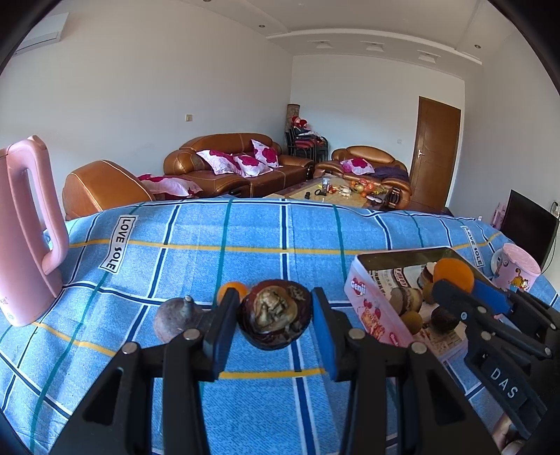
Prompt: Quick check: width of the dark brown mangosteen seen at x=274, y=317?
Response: The real width of the dark brown mangosteen seen at x=274, y=317 is roughly 3.5 centimeters.

